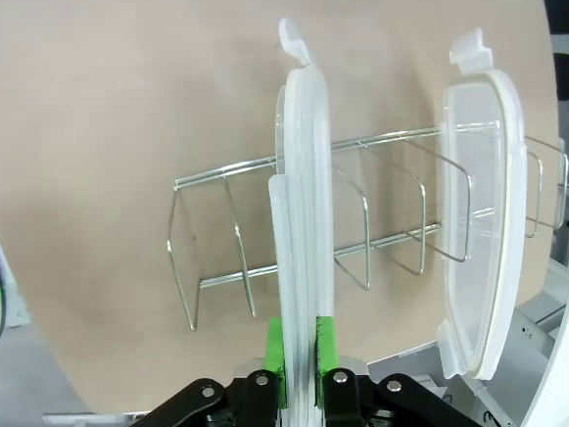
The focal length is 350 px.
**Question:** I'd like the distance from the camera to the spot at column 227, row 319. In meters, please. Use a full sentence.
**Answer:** In camera coordinates, the spot at column 227, row 319 has a depth of 0.306 meters.

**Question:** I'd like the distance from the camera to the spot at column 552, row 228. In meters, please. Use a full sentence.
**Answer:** In camera coordinates, the spot at column 552, row 228 has a depth of 0.359 meters.

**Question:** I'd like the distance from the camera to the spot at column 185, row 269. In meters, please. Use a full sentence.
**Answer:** In camera coordinates, the spot at column 185, row 269 has a depth of 0.286 meters.

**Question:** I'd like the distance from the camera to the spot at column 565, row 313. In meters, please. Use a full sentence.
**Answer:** In camera coordinates, the spot at column 565, row 313 has a depth of 0.444 meters.

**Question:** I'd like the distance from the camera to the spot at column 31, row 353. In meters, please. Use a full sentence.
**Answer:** In camera coordinates, the spot at column 31, row 353 has a depth of 1.158 meters.

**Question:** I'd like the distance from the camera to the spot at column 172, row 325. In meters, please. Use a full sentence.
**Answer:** In camera coordinates, the spot at column 172, row 325 has a depth of 0.299 meters.

